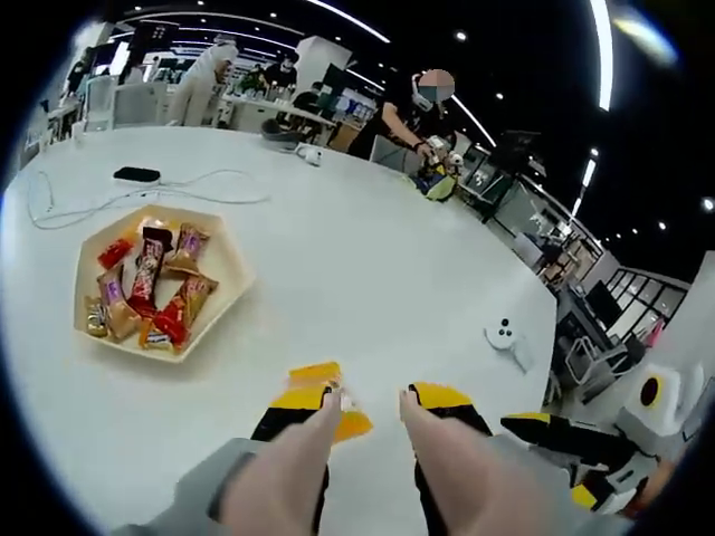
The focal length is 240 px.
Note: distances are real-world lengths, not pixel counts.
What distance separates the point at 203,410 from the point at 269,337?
0.315 feet

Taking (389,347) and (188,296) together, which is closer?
(188,296)

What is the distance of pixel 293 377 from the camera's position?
17.6 centimetres

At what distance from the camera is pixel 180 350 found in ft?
0.455

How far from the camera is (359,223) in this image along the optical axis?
481mm

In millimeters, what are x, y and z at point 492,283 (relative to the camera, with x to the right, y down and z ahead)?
(366, 23, 613)

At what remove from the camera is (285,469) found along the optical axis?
4.6 cm

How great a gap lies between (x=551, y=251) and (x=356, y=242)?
512.9cm

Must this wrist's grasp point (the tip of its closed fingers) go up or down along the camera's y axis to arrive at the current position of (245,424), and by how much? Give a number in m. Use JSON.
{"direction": "down", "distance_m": 0.062}

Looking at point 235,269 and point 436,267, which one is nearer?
point 235,269

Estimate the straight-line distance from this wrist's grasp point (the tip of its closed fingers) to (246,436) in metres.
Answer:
0.110

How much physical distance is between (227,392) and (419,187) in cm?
119.5

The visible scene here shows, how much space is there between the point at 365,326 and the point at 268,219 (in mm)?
227

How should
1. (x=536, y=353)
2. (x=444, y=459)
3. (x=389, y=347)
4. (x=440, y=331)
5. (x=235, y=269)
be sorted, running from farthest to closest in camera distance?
(x=536, y=353) → (x=440, y=331) → (x=389, y=347) → (x=235, y=269) → (x=444, y=459)

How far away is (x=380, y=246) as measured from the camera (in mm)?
448

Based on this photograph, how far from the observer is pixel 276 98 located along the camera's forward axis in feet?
8.378

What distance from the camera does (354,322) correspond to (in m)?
0.272

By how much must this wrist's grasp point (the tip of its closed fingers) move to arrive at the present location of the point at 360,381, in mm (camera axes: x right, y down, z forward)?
(-2, 53, 90)

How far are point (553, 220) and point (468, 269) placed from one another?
5.796m

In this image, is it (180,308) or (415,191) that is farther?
(415,191)

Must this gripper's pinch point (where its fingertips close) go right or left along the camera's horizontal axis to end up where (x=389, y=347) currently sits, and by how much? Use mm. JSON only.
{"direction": "right", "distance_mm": 31}

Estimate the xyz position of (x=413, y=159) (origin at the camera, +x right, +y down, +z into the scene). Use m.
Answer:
(0.319, -0.758, 1.395)

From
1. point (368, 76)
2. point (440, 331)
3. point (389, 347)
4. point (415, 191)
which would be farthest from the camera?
point (368, 76)

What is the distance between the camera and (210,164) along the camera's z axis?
400 millimetres

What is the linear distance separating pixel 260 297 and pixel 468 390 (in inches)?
11.00

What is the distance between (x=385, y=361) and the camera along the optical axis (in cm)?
24.7

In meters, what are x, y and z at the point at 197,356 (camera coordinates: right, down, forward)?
(-0.141, 0.068, 0.153)
